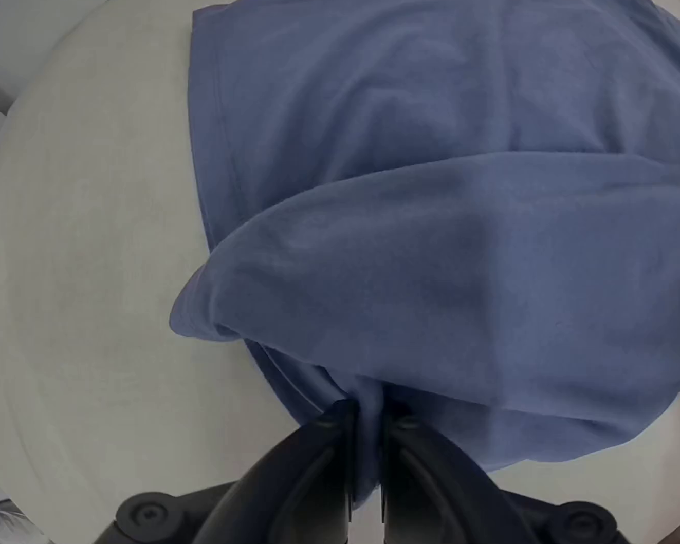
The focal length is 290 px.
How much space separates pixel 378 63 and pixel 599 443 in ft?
0.676

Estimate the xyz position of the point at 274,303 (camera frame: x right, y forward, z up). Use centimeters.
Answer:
(-2.2, 9.6, -1.1)

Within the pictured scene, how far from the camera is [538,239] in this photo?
9.1 centimetres

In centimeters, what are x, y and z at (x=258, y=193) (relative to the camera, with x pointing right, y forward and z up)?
(-3.5, 12.0, 3.3)

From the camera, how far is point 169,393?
0.113 m

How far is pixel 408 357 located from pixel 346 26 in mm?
169

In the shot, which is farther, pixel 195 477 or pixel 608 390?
pixel 195 477

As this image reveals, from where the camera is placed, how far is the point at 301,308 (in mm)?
96

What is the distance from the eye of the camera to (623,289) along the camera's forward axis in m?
0.085

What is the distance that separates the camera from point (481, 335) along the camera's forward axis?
0.292 ft

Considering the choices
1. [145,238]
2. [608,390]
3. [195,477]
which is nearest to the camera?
[608,390]

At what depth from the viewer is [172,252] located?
0.124m

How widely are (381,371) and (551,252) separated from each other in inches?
3.05

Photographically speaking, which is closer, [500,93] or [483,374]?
[483,374]

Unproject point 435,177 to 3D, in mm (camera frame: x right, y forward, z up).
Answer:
(34, 97, 34)

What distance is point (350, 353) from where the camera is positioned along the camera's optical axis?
0.305 ft

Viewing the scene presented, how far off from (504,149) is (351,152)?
66 mm

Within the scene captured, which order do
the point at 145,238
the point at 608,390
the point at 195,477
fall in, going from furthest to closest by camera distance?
the point at 145,238, the point at 195,477, the point at 608,390

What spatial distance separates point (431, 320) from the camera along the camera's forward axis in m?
0.092

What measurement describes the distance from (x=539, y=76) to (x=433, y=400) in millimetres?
170

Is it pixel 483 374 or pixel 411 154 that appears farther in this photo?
pixel 411 154

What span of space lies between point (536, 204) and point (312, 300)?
0.090 m

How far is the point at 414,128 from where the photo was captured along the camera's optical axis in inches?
4.43
